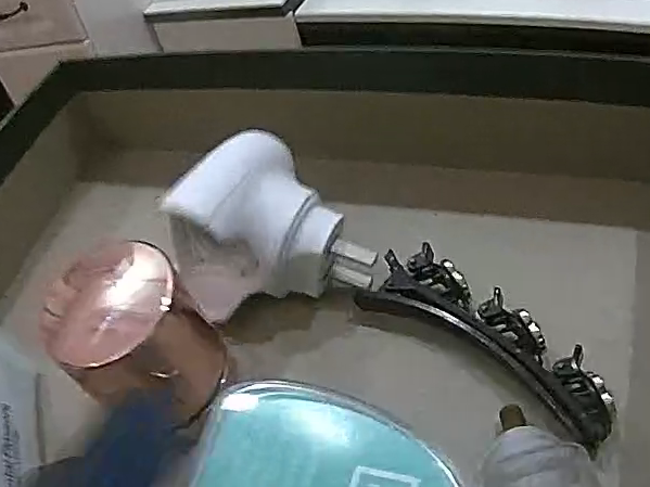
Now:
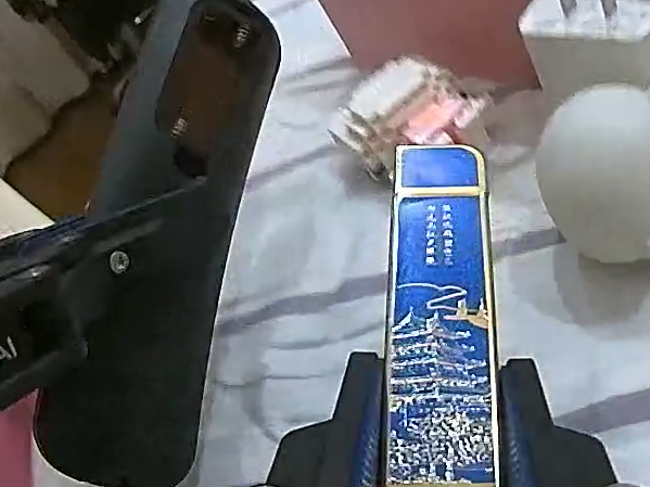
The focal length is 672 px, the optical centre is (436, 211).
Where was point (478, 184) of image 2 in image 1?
out of view
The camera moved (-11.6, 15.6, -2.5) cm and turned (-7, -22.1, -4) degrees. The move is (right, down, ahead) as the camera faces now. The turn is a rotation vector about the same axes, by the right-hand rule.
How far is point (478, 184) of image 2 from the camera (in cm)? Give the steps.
In image 1: out of view, so can't triangulate
Depth by eye ≈ 13.8 cm
